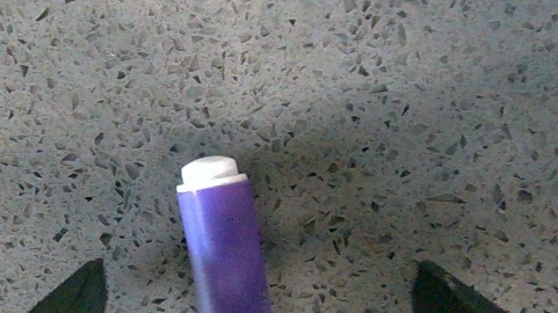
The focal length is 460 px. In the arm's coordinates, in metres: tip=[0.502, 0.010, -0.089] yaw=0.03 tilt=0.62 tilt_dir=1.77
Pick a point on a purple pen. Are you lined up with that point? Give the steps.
Purple pen: pixel (231, 305)
Spot straight below the gripper: (252, 280)
Error right in the picture ≈ -0.005 m
Error up in the picture ≈ -0.005 m
Picture right, in the arm's axes = (cos(yaw), sin(yaw)) = (cos(0.03), sin(0.03)) = (1.000, 0.030)
Picture up, in the arm's axes = (-sin(yaw), cos(yaw)) = (-0.030, 1.000)
Move = error right × picture right + error up × picture up = -0.005 × (1.000, 0.030) + (-0.005) × (-0.030, 1.000) = (-0.005, -0.005) m
New position = tip + move = (0.502, 0.010) + (-0.005, -0.005) = (0.497, 0.005) m
Length of the move = √((-0.005)² + (-0.005)²) = 0.007 m
Lined up (within 0.02 m)? 0.007 < 0.02, so yes
